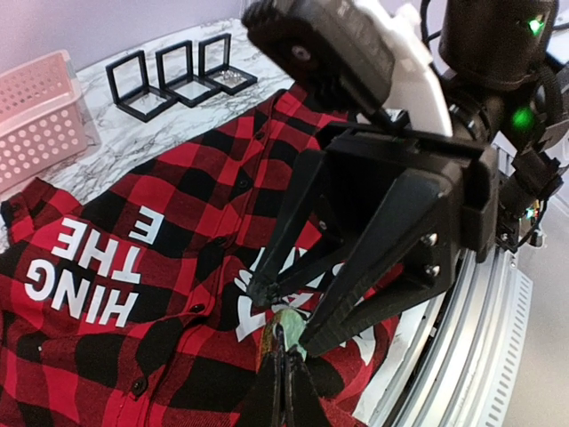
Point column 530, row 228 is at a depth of 0.413 meters.
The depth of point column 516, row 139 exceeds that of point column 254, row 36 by 0.073 meters.
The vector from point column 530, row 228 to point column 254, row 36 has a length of 0.559 meters.
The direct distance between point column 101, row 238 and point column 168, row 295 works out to 0.083 meters.
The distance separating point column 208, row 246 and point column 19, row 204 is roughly 0.239 meters.
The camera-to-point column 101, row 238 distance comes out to 0.246 meters.
